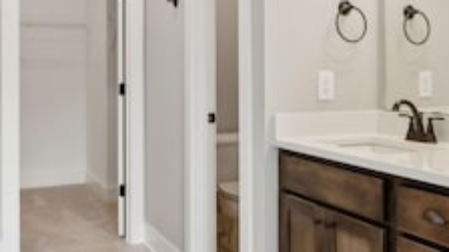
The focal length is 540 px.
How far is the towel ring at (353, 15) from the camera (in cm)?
237.1
